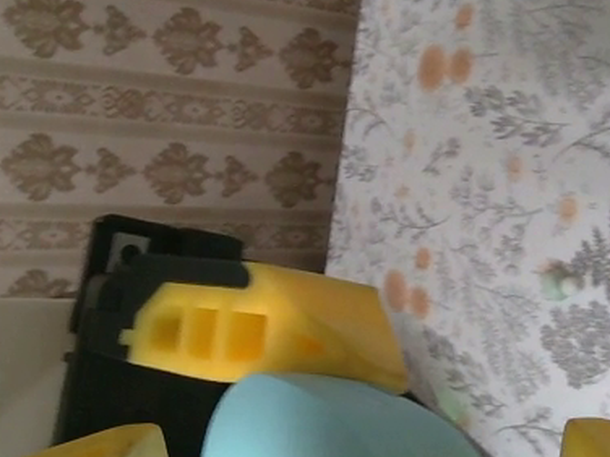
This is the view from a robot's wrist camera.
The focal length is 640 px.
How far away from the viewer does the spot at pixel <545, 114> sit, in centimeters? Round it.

41 centimeters

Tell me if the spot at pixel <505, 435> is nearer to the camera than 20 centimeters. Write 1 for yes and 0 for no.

0

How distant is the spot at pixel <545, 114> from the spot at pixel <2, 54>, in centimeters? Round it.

49 centimeters

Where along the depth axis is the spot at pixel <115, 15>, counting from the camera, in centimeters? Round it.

63 centimeters

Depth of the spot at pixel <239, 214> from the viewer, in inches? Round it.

29 inches

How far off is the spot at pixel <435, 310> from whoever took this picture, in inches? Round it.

21 inches

